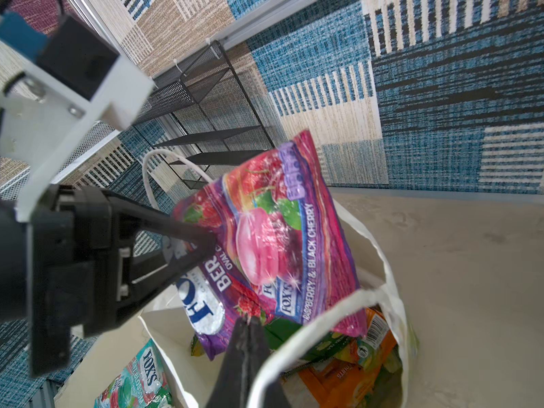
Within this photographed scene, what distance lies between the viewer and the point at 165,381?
1.371 ft

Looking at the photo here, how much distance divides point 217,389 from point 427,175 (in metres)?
0.54

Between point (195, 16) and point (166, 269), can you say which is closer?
point (166, 269)

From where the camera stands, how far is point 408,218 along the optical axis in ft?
1.51

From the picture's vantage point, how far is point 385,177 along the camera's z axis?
540mm

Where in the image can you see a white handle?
(334,316)

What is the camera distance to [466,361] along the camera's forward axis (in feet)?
1.00

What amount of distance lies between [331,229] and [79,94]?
0.482ft

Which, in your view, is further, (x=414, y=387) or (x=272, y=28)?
(x=272, y=28)

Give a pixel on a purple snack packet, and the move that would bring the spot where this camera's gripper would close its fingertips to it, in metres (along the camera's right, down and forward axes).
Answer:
[277, 240], offset (0.014, -0.027, 0.057)

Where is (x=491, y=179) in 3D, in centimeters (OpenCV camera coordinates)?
(37.6, -4.1, 44.4)

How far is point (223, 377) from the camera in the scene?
2.49 inches

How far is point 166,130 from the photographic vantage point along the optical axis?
2.548 feet

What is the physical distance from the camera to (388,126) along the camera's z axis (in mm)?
461

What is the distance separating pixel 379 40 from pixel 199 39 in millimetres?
364

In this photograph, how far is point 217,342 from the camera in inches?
6.69

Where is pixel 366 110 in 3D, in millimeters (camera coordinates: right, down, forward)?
(174, -166, 456)

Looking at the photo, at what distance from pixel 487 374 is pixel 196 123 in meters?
0.76

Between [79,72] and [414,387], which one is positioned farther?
[414,387]
